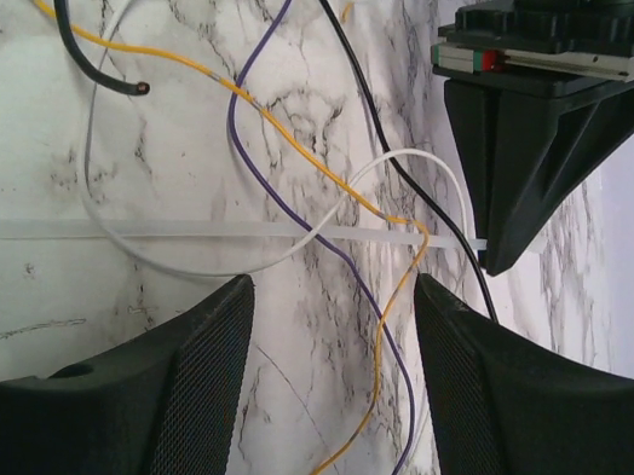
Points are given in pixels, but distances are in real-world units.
(1) distance from point (16, 52) to point (392, 127)? Use a full sentence.
Solution: The Euclidean distance from point (16, 52) to point (392, 127) measures 15.8 cm.
(2) Checking: how far is point (163, 152) from my camera right now? Use a full sentence.
Solution: From where the picture was taken, point (163, 152) is about 14.3 cm away.
(3) Let me know the depth of point (16, 52). Use a full sentence.
Solution: Point (16, 52) has a depth from the camera of 11.7 cm.
(4) Work out how far point (209, 29) is from point (163, 152). Use a full sentence.
Solution: Point (209, 29) and point (163, 152) sit about 4.7 cm from each other.
(5) how far is it point (283, 384) to point (313, 134)
Use a full sentence.
Solution: Taking depth into account, point (283, 384) and point (313, 134) are 9.6 cm apart.
